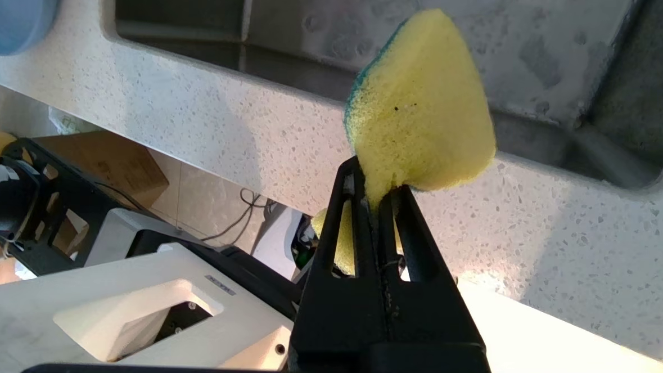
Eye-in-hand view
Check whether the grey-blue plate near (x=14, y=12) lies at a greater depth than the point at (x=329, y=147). Yes
